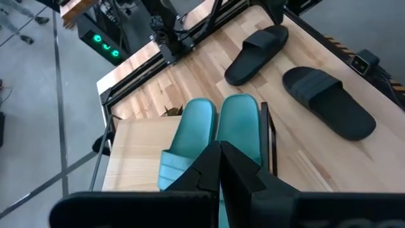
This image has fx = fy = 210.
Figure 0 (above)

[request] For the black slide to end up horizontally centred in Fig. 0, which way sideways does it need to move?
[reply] left
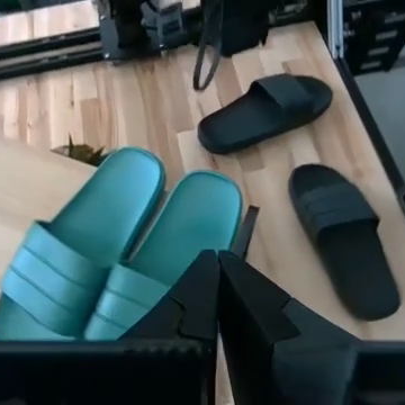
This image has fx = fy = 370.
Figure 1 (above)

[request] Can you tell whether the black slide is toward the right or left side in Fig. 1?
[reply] right
